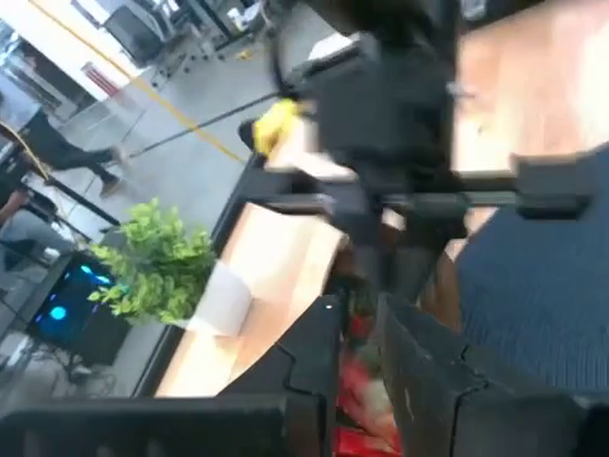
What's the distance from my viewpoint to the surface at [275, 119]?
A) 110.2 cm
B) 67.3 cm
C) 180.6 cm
B
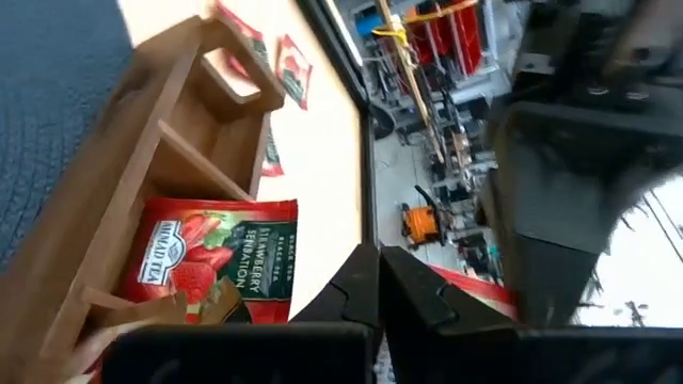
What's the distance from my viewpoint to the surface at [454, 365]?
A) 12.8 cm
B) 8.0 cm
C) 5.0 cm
C
